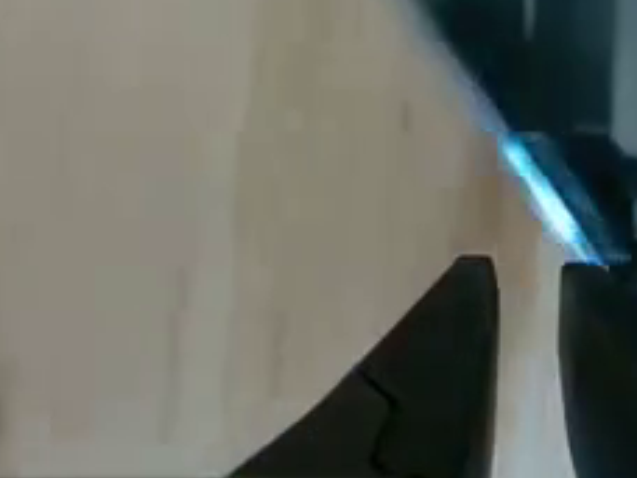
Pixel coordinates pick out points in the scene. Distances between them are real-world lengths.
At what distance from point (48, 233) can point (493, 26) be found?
0.075 m

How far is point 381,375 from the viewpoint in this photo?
7.5cm

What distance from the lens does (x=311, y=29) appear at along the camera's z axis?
0.445 feet

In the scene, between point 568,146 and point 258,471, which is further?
point 568,146

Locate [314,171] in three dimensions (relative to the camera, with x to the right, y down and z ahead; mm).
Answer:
(0, -10, 140)

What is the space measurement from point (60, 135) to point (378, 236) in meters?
0.051

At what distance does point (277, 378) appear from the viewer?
0.148 metres

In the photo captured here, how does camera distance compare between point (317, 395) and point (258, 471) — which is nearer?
point (258, 471)

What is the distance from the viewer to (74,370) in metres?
0.152

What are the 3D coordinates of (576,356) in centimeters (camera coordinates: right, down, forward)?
(2.7, 1.2, 9.2)

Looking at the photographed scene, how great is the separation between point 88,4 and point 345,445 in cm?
9.8

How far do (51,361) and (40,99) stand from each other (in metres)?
0.041

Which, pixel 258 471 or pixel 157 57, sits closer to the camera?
pixel 258 471

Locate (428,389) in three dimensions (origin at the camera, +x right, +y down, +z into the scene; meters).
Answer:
(0.009, 0.012, 0.072)

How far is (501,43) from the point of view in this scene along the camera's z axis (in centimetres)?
13.2

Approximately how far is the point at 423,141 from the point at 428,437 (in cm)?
7.7

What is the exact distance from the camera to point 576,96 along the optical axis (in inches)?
5.18

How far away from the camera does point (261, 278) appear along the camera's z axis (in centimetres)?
14.5

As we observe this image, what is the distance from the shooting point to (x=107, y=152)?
144mm

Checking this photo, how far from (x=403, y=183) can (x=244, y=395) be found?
0.042 meters

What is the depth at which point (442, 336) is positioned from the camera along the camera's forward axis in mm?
82
